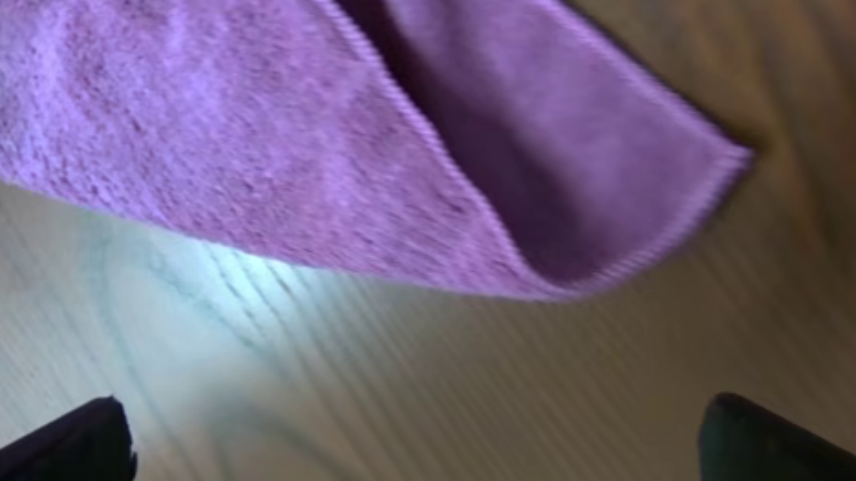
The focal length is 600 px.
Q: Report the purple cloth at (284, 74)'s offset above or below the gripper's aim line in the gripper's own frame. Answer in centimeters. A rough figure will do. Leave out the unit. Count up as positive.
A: 4
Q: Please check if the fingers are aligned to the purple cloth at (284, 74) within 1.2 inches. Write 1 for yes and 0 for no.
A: 0
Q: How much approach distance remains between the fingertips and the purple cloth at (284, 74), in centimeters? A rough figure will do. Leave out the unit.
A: 12
